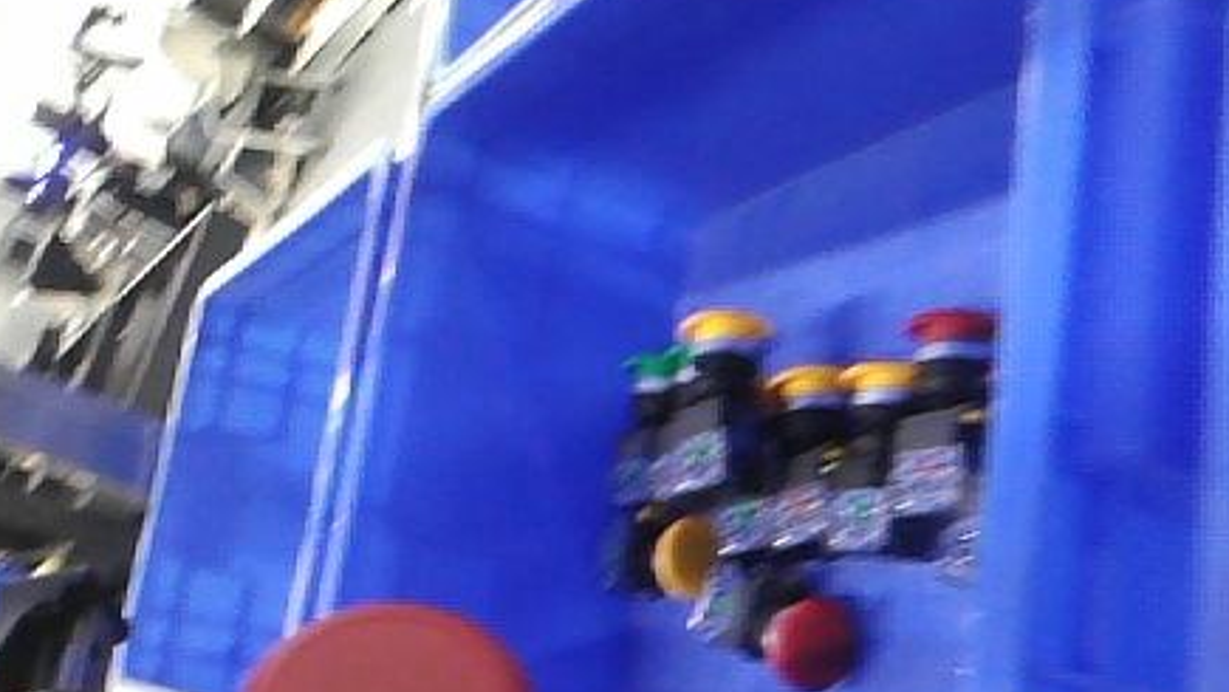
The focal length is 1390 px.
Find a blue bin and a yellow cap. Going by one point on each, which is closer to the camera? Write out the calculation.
Blue bin: pixel (221, 583), depth ≈ 105.3 cm
Yellow cap: pixel (687, 543), depth ≈ 63.1 cm
Depths: 63.1 < 105.3
Closer: yellow cap
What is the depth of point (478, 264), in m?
0.684
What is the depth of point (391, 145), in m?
0.730
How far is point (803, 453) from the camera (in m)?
0.577
